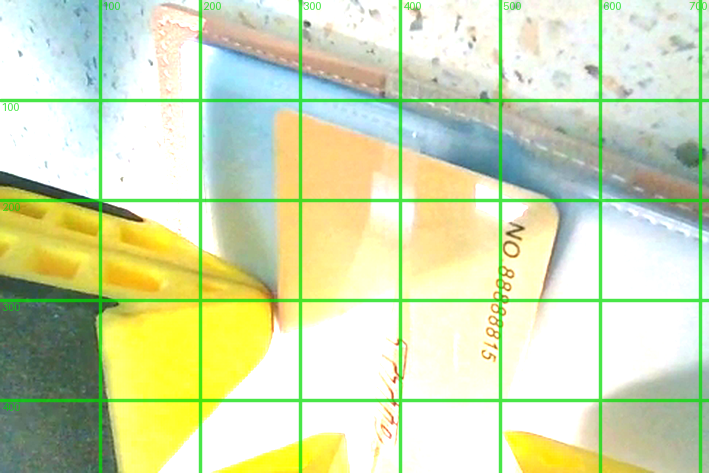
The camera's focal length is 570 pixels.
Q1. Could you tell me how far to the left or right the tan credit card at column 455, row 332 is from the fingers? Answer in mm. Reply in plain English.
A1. The TCP must translate sideways to align with the tan credit card at column 455, row 332, by 6 mm right.

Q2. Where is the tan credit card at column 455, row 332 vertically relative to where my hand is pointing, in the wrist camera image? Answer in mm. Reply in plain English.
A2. Relative to where the jaws point in the wrist view, the tan credit card at column 455, row 332 is 16 mm up.

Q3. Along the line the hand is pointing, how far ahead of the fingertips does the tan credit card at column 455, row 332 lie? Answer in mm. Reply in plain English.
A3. Counting only the direction the gripper points, the tan credit card at column 455, row 332 is ahead of the jaw tips by 14 mm.

